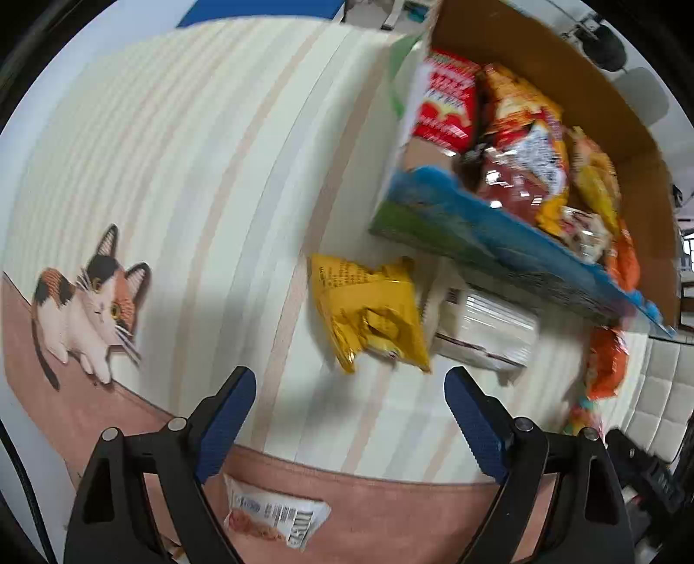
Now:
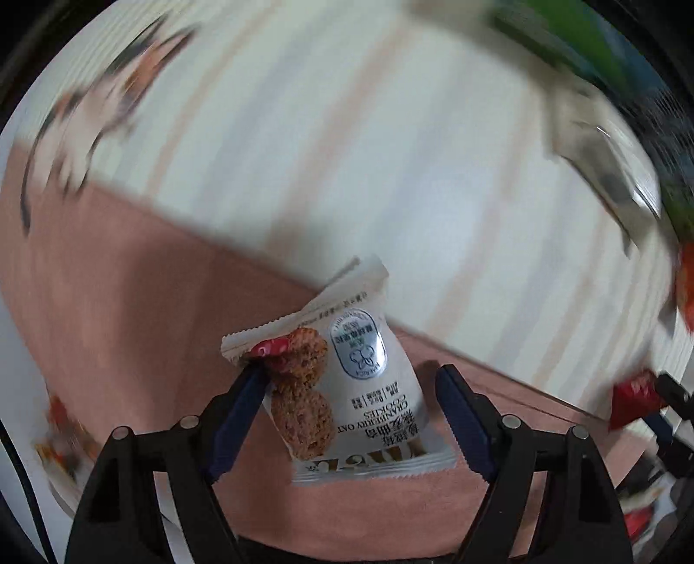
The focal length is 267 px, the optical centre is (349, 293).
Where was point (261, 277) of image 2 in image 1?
[250, 464]
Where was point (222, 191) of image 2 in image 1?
hidden
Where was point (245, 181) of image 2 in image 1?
hidden
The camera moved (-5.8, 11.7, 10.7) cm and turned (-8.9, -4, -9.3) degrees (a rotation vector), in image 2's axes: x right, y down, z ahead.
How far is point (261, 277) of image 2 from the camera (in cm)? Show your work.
In image 1: (250, 464)
Lens distortion: too large to triangulate
Estimated depth ≈ 11.7 cm
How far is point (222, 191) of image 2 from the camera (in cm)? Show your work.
In image 1: hidden, so can't triangulate
Estimated depth ≈ 11.1 cm
